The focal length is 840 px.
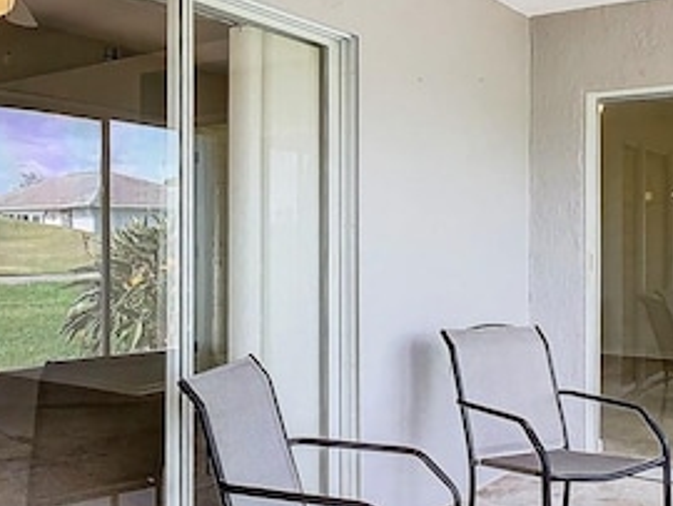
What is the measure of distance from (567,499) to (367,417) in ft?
3.40

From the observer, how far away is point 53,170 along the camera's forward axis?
129 inches

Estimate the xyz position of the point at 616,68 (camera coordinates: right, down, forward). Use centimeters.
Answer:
(152, -101, 487)

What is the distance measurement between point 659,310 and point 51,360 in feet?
11.2

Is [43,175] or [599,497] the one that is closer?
[43,175]

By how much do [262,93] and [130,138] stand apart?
0.56m

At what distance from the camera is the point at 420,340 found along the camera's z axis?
3.92m

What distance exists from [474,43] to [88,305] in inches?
99.8

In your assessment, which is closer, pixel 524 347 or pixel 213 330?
pixel 213 330

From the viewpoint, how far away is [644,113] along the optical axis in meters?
4.96

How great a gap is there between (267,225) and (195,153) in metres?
0.56

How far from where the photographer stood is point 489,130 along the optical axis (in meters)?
4.63

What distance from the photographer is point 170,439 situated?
2688mm

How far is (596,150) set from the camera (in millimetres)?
4998

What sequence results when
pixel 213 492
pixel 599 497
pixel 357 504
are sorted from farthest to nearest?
1. pixel 599 497
2. pixel 213 492
3. pixel 357 504

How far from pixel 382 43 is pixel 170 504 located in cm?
213

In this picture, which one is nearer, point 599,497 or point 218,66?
point 218,66

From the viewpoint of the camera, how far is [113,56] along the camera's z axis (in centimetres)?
305

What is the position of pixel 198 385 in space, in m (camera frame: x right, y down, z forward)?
(-0.41, 0.39, 2.42)

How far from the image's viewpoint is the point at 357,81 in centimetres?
352

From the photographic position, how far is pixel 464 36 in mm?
4394

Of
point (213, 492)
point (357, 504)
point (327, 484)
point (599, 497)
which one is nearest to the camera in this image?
point (357, 504)

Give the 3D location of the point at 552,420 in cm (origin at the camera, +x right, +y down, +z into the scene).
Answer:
(96, 76, 391)
